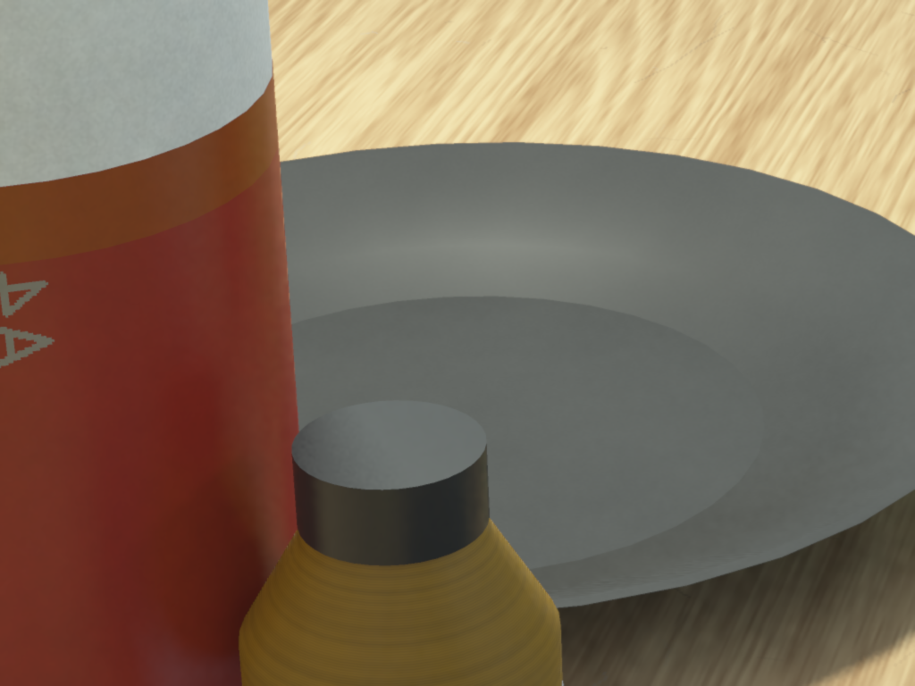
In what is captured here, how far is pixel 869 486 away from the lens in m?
0.638

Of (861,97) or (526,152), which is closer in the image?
(526,152)

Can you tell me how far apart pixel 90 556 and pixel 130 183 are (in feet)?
0.199

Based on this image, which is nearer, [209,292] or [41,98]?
[41,98]

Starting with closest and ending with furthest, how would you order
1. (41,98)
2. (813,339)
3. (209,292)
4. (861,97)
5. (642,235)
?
(41,98) → (209,292) → (813,339) → (642,235) → (861,97)

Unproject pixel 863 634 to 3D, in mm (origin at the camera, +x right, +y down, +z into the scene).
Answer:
(82, 59, 623)

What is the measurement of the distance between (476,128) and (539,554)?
26.0 cm

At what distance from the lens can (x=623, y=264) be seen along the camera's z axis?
77.3cm

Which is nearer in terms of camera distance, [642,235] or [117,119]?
[117,119]

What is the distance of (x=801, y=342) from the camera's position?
72.7cm

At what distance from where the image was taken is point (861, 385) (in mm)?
699

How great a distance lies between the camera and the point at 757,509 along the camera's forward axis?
2.149ft

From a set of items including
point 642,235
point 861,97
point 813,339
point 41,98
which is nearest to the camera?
point 41,98

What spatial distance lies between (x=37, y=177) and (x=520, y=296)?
331 millimetres

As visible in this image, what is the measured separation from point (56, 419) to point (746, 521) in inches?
8.76

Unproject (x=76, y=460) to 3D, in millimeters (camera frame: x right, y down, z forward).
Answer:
(-58, 18, 468)

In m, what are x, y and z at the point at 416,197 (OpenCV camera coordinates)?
(-0.011, -0.038, 0.796)

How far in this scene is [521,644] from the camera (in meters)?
0.473

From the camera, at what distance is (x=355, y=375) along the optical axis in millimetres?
733

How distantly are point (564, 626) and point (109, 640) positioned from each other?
16.8cm

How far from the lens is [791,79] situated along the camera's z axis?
91.2 cm

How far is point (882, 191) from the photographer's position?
0.832m

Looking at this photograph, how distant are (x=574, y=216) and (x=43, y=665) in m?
0.331
